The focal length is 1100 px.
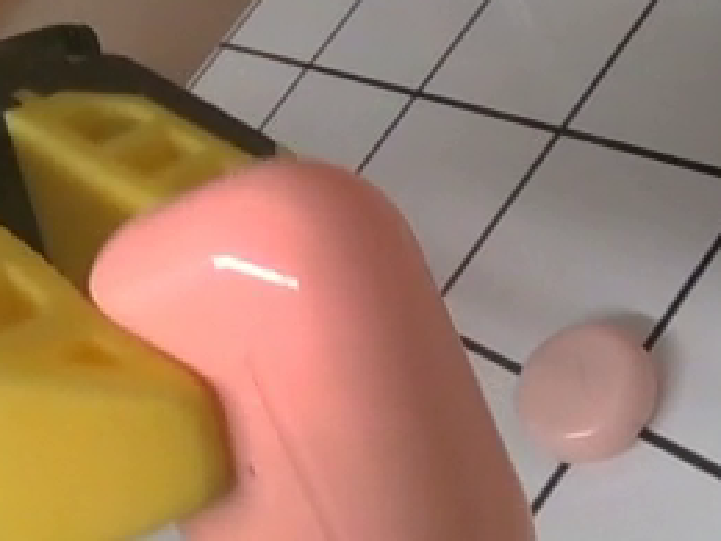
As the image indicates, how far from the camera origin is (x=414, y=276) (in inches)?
4.33

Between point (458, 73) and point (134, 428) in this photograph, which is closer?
point (134, 428)

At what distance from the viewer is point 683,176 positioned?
0.412 metres

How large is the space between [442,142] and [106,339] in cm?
40.4

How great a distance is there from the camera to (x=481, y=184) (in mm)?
478

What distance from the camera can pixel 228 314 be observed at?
111mm

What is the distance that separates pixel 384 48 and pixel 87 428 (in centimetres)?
49.3

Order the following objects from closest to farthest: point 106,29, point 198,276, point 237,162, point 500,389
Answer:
point 198,276 < point 237,162 < point 500,389 < point 106,29

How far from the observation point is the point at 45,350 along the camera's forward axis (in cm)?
11.5

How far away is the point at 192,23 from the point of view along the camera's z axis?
0.759m

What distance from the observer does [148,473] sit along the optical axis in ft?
0.378

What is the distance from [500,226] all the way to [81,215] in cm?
32.1

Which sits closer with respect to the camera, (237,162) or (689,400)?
(237,162)

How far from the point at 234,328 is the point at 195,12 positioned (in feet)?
2.225

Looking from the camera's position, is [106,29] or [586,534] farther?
[106,29]

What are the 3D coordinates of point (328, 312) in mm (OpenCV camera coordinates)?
(-3, 4, 107)

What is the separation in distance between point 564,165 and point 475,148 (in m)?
0.052

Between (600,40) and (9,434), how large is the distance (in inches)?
16.28

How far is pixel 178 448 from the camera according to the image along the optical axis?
115 mm

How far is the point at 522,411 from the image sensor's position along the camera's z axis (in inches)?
14.60

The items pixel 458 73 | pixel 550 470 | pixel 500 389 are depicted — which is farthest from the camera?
pixel 458 73

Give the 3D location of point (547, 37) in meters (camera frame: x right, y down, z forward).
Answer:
(0.086, -0.107, 0.508)

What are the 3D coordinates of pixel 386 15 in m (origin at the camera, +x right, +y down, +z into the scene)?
(0.014, -0.139, 0.602)
